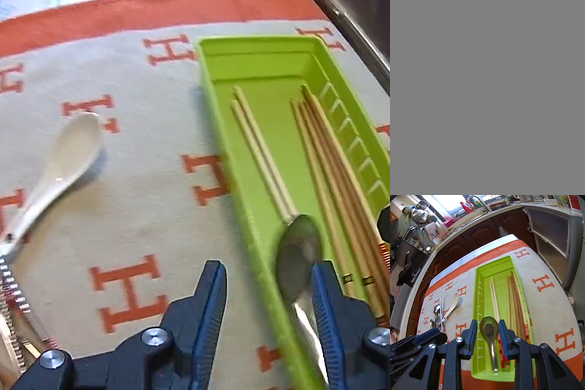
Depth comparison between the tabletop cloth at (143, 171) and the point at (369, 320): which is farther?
tabletop cloth at (143, 171)
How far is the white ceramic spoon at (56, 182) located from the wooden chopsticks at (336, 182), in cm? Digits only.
21.9
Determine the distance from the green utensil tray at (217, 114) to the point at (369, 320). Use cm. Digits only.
17.8
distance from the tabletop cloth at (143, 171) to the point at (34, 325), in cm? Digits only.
13.9
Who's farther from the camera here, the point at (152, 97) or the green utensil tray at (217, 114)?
point at (152, 97)
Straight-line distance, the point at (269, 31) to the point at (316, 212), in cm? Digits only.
22.0
